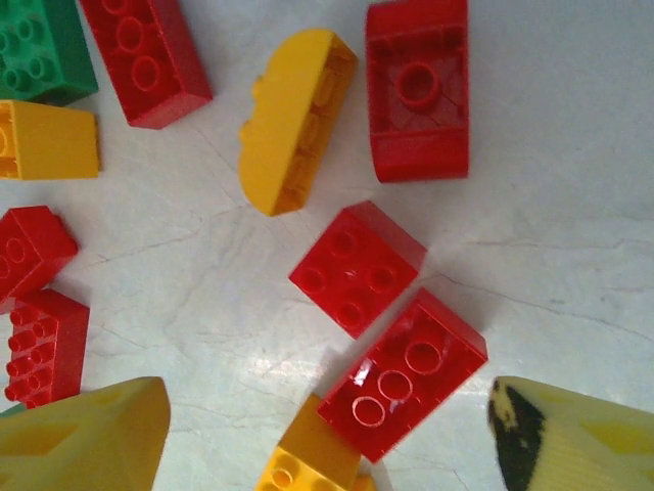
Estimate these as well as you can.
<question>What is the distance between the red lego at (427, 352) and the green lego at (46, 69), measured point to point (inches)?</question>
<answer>7.9 in</answer>
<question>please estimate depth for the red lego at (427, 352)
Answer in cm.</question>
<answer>14.6 cm</answer>
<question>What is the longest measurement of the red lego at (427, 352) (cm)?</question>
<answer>6.5 cm</answer>
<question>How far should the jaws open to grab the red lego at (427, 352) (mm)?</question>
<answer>32 mm</answer>
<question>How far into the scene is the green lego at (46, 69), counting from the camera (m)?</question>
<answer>0.175 m</answer>
